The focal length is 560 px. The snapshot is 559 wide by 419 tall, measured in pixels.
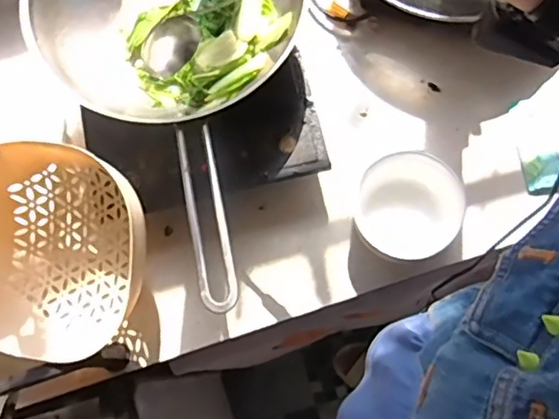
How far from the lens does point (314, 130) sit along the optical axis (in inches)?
25.93

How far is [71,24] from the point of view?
0.66m

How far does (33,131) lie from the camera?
0.72m

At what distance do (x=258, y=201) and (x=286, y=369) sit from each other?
31.31 inches

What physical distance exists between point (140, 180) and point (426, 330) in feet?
1.21

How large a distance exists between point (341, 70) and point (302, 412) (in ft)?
3.04

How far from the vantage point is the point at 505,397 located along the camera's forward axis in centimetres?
24.1

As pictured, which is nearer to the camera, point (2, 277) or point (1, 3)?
point (2, 277)

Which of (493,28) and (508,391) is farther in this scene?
(493,28)

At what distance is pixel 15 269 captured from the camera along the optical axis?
0.67 metres

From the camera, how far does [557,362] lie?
0.24 m

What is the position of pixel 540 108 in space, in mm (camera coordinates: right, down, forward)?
(337, -131, 714)

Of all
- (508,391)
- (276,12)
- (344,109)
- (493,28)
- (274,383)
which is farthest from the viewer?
(274,383)

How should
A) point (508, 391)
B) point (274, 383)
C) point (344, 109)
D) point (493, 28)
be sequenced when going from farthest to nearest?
point (274, 383) → point (344, 109) → point (493, 28) → point (508, 391)

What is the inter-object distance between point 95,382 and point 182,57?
38.4 centimetres

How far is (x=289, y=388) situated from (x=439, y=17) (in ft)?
3.27

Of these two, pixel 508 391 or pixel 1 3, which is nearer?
pixel 508 391

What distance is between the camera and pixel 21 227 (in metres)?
0.67

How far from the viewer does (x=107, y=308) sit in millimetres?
637

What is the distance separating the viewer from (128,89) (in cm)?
65.9

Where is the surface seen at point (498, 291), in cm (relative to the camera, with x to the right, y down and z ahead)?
(11.0, 4.1, 28.0)

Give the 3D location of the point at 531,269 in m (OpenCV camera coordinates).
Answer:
(0.124, 0.029, 0.272)

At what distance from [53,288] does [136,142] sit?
0.19 m
